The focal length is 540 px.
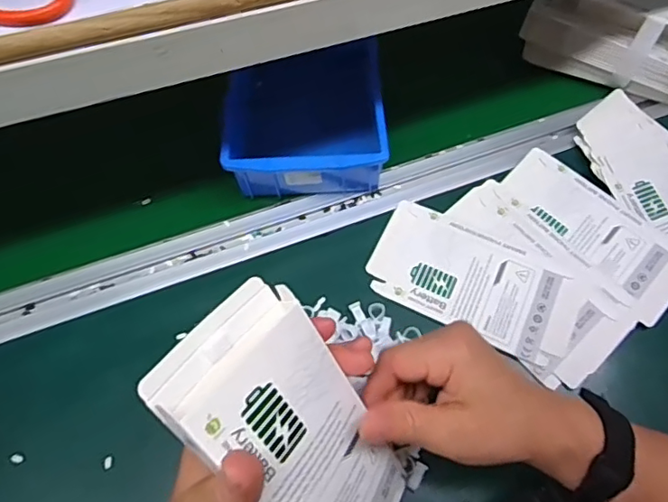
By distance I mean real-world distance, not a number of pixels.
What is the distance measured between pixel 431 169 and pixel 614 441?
0.281m

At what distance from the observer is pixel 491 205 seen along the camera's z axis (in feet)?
1.540

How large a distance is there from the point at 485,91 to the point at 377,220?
0.812 feet

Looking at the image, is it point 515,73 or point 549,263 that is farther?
point 515,73

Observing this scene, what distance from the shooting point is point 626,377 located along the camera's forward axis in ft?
2.733

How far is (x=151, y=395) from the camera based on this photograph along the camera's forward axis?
0.256 meters

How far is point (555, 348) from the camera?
0.417 meters

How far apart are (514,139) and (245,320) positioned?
355 mm

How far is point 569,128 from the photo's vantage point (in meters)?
0.504

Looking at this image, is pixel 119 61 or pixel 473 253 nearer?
pixel 473 253

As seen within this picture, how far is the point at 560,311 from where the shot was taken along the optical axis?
0.426 metres

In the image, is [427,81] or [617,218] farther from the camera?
[427,81]

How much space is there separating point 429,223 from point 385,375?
17.6cm

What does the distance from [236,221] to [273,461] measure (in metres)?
0.256

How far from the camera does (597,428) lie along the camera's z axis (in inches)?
12.57

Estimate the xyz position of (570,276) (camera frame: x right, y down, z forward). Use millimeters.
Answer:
(197, 22, 435)

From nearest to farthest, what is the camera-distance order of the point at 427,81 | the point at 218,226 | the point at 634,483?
the point at 634,483
the point at 218,226
the point at 427,81

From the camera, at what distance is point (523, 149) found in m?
0.516

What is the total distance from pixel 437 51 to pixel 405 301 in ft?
1.049

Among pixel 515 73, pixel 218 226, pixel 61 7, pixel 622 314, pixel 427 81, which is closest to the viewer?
pixel 61 7

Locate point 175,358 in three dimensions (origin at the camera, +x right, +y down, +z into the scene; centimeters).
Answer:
(-7.0, 4.8, 26.4)

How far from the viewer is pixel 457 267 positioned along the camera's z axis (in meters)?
0.447

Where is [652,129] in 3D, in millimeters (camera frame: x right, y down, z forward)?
(309, -117, 483)
